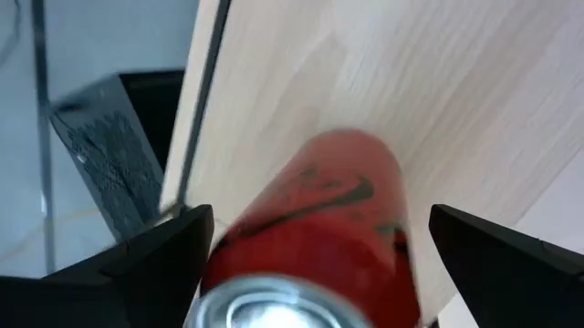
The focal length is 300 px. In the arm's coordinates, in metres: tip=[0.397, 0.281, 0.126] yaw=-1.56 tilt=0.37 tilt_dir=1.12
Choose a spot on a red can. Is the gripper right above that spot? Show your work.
Red can: at (310, 231)
Going straight down, the gripper lands at: (322, 218)
Gap right in the image: about 0.005 m, after correcting for the viewing angle (in raw pixels, the point is left of the landing spot)
Gap up in the image: about 0.008 m, after correcting for the viewing angle (in raw pixels, the point is below the landing spot)
Image right, in the arm's axes = (cos(yaw), sin(yaw)) = (cos(-1.56), sin(-1.56)) = (0.011, -1.000)
Image up, in the arm's axes = (-sin(yaw), cos(yaw)) = (1.000, 0.011)
Move = gap right * image right + gap up * image up = 0.005 * (0.011, -1.000) + 0.008 * (1.000, 0.011) = (0.008, -0.005) m
New position = tip + move = (0.397, 0.281) + (0.008, -0.005) = (0.405, 0.276) m
Length of the move = sqrt(0.008^2 + (-0.005)^2) = 0.009 m
Lined up (within 0.02 m)? 0.009 < 0.02, so yes
